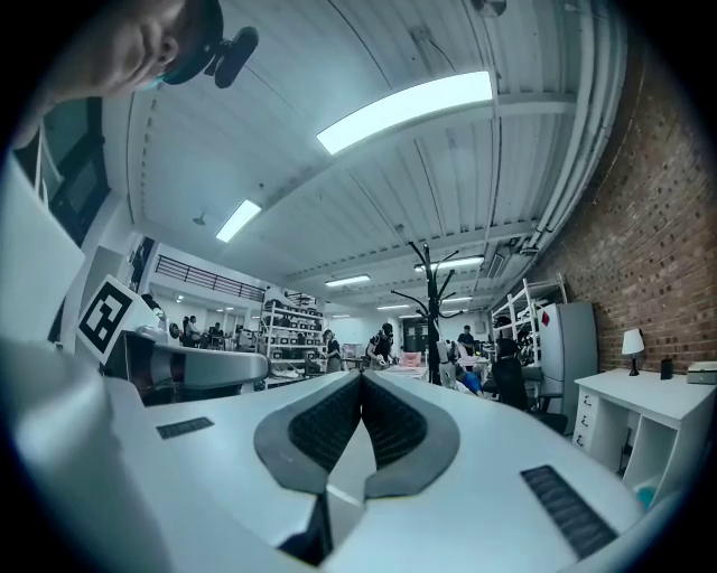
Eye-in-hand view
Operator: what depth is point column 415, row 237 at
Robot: The depth is 275.8 cm.
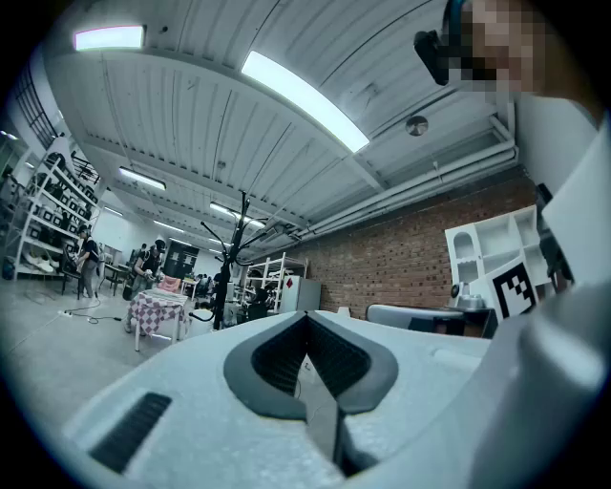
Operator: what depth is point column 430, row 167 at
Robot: The depth is 152.1 cm.
